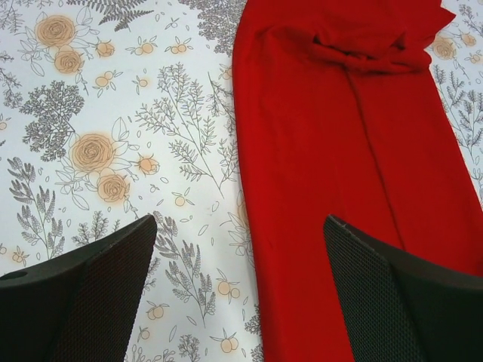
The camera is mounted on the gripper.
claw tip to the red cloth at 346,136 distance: 20.3 cm
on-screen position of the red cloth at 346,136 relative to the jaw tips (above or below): above
